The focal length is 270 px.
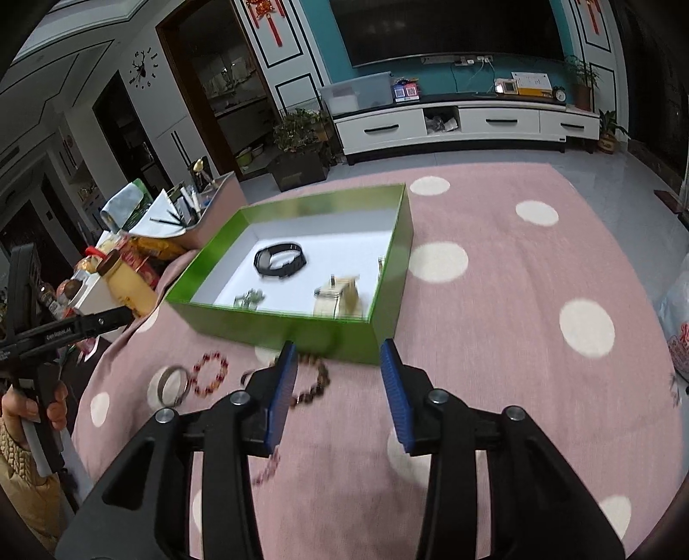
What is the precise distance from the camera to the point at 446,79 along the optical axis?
1408 millimetres

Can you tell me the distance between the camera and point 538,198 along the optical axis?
1.060 feet

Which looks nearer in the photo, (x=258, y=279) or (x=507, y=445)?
(x=507, y=445)

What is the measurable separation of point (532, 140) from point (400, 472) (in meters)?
2.057

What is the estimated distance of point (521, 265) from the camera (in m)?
0.252

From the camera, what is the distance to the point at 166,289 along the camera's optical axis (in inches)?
17.89

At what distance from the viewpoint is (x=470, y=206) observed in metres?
0.356

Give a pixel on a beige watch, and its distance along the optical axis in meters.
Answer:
(338, 297), 0.215 meters

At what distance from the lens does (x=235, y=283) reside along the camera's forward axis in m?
0.386

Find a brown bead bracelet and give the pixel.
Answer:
(312,384)

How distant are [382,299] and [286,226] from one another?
0.865ft

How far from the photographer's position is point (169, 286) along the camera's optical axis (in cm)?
45.7

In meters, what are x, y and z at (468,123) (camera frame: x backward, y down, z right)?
(-1.368, -1.016, 0.835)

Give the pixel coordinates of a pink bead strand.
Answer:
(267,468)

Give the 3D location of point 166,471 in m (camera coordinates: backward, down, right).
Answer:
(-0.043, 0.050, -0.045)

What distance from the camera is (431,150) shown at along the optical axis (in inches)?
63.50

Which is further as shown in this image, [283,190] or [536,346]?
[283,190]

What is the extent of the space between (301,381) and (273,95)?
2252 mm

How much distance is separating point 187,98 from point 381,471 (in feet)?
9.711

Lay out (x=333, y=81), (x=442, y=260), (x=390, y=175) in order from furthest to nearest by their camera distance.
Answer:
(x=333, y=81) → (x=390, y=175) → (x=442, y=260)
